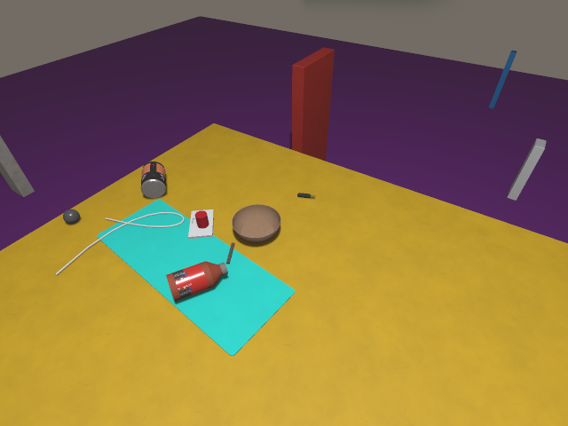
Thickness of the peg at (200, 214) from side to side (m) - 0.033m
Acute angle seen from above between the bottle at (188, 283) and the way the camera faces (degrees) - 65 deg
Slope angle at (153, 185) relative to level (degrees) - 89 deg
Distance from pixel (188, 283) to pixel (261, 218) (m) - 0.310m
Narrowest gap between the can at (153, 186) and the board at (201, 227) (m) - 0.126m
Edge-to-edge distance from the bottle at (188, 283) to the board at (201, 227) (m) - 0.129m
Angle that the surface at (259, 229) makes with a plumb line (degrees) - 90 deg
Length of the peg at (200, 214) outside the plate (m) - 0.039m
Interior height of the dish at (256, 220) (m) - 0.044m
